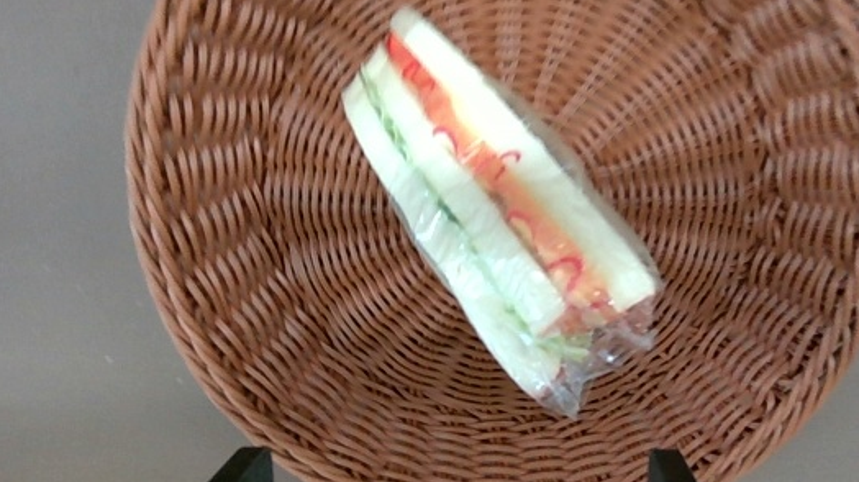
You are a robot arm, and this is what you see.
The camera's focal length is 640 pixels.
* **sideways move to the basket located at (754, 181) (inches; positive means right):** 4.6
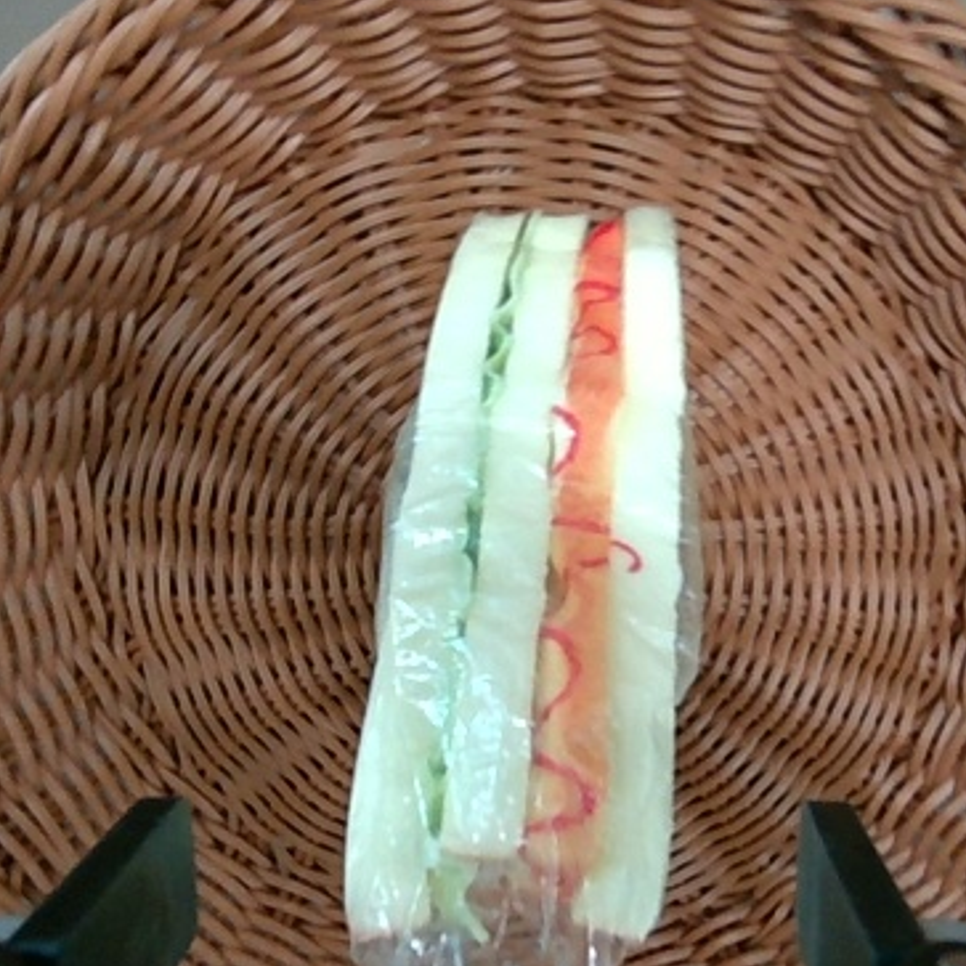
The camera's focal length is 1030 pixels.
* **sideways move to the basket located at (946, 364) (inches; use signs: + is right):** 4.0
